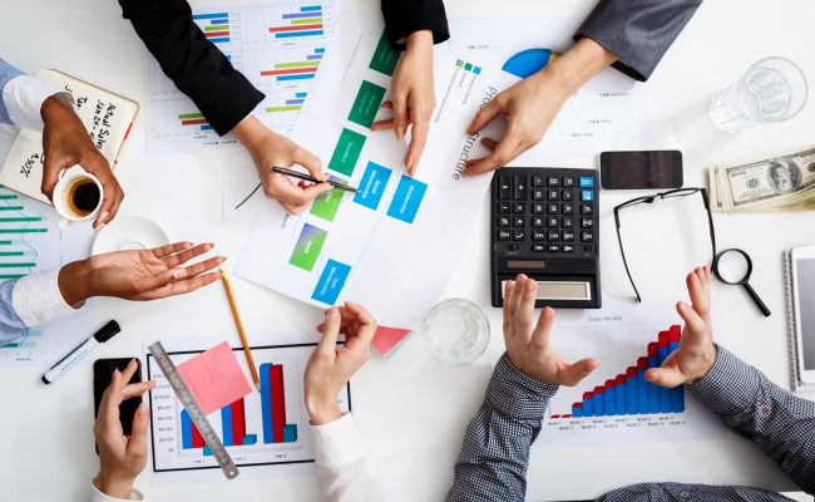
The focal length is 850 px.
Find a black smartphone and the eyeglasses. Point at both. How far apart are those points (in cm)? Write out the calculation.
Black smartphone: at (105, 380), depth ~ 117.2 cm
Eyeglasses: at (653, 200), depth ~ 118.0 cm
Gap in the image plane ~ 80.2 cm
Depth gap = 118.0 - 117.2 = 0.8 cm
Straight-line distance = sqrt(gap in the image plane**2 + depth gap**2) = sqrt(80.2**2 + 0.8**2) = 80.2 cm
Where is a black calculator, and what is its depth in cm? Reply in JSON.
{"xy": [547, 234], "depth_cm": 116.9}
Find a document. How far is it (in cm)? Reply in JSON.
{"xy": [389, 202], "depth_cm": 117.1}
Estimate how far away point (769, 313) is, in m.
1.178
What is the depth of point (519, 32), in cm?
117.9
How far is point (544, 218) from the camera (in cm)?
117.0
